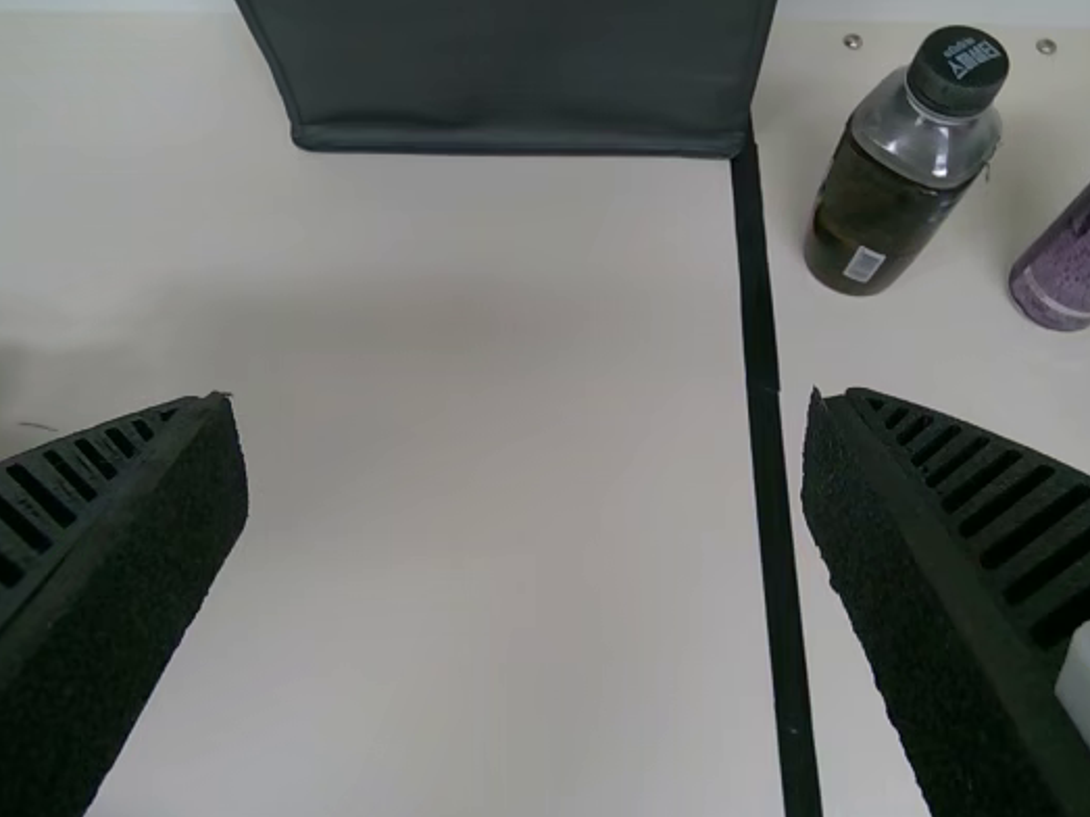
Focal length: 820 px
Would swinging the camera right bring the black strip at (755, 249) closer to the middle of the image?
yes
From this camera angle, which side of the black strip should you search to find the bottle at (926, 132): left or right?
right
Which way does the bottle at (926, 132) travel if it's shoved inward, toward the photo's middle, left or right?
left
